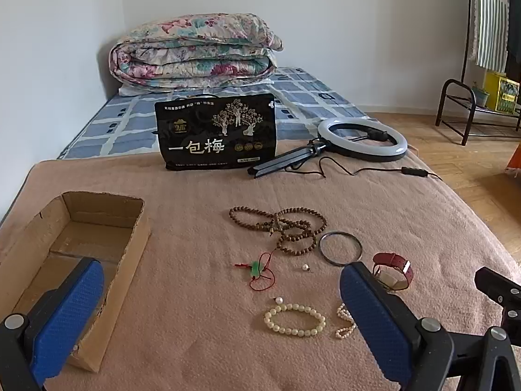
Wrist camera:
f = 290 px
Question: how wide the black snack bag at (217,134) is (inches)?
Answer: 5.9 inches

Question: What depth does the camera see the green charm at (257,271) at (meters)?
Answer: 0.371 meters

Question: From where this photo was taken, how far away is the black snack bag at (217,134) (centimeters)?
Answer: 56.6 centimeters

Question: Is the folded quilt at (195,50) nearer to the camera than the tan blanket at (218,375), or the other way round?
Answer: The tan blanket

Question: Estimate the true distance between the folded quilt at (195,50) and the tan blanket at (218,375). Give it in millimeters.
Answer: 1151 millimeters

